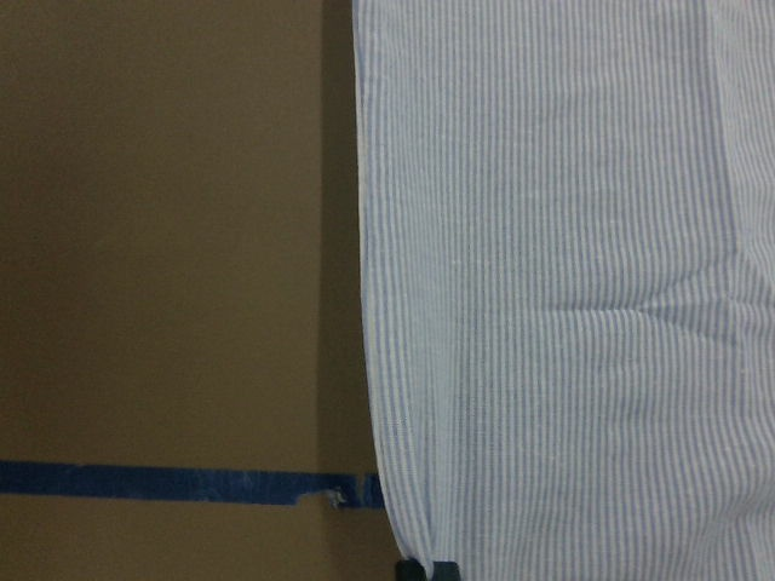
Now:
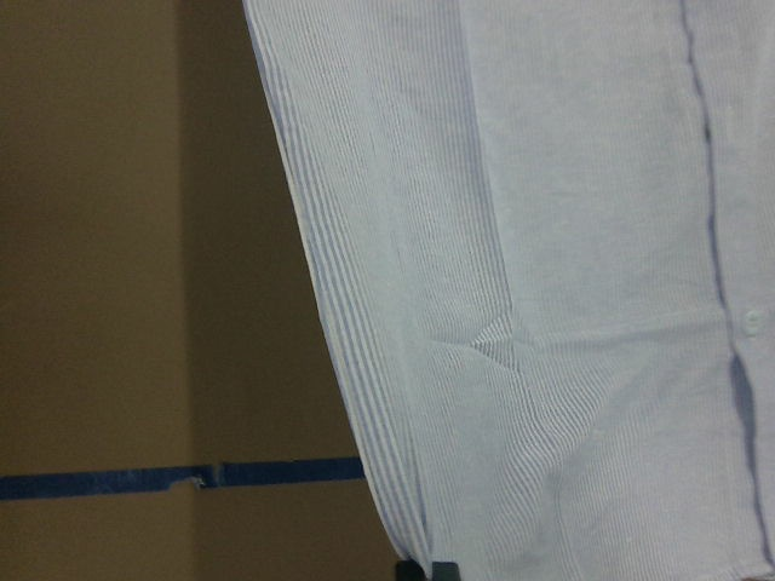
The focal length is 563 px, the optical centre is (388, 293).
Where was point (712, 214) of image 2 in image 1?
out of view
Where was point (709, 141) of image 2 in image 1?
out of view
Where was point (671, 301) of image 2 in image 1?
out of view
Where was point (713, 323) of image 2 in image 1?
out of view
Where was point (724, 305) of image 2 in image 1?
out of view
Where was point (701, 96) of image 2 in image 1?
out of view
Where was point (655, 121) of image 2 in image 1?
out of view
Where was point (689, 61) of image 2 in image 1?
out of view
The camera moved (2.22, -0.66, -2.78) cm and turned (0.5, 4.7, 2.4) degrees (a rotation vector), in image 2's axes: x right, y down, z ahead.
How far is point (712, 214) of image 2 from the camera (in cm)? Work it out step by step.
Same point in image 1: out of view, so can't triangulate
Depth by eye ≈ 27.9 cm
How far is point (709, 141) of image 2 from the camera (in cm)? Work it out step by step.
Same point in image 1: out of view, so can't triangulate
Depth by eye ≈ 28.3 cm
